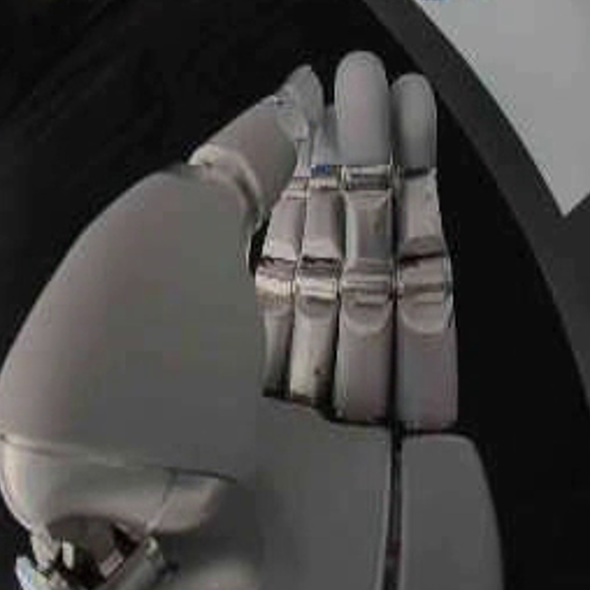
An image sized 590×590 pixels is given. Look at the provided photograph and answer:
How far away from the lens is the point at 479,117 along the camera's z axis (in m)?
0.23

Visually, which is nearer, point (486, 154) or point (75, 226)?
point (486, 154)

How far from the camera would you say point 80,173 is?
0.80 meters

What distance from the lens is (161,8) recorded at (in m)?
0.88

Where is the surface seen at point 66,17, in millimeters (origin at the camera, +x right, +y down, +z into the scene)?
(-1008, -989, 909)

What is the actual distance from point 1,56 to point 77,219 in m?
0.99

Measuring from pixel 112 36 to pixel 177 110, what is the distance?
0.57m

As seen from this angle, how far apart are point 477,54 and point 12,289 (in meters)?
1.23

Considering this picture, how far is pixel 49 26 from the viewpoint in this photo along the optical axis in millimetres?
891

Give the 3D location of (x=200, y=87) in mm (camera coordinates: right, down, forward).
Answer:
(-252, -464, 764)

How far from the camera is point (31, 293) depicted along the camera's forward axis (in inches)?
29.51

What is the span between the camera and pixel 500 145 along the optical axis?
221mm

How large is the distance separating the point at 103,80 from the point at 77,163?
294mm

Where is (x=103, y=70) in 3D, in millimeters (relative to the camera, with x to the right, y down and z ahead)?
(-691, -651, 872)

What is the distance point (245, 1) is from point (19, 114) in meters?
1.15

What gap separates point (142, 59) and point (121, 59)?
11.6 cm

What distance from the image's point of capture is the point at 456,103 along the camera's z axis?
253 millimetres

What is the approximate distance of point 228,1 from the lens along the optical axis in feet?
2.64

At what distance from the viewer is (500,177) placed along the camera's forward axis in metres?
0.23
